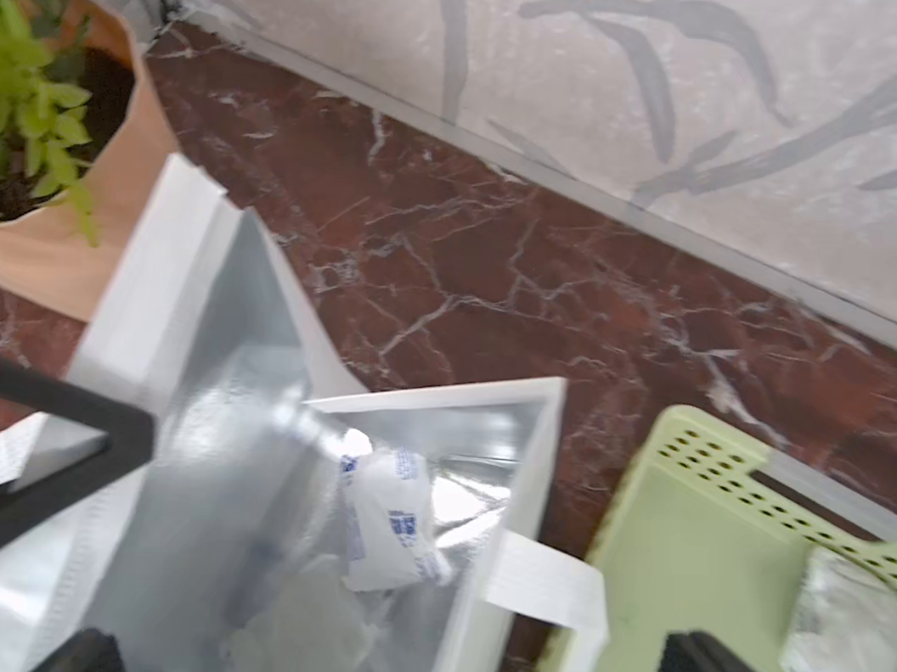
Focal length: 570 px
### Quick one: is the basket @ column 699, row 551 leftward of the tool tip?
No

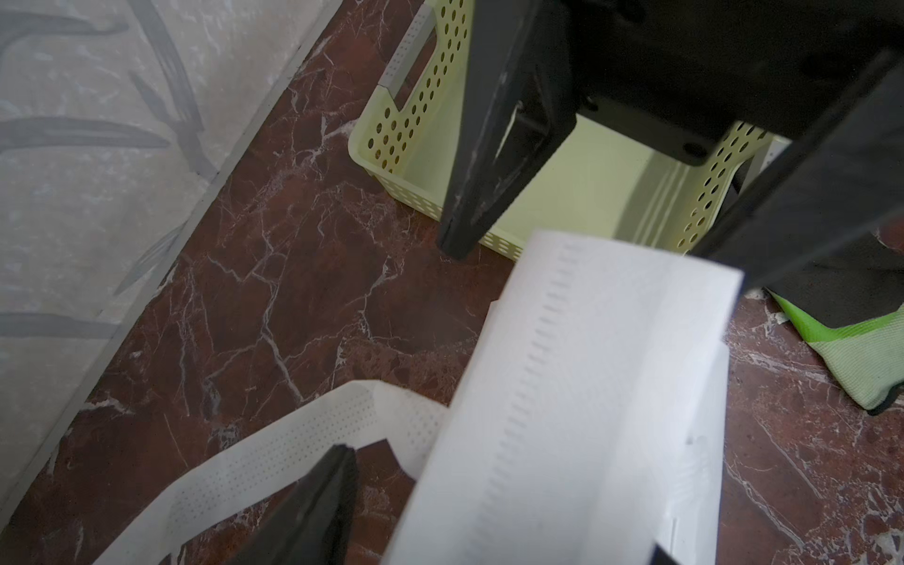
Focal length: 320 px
### Quick one: is the basket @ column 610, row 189 leftward of the tool tip?
No

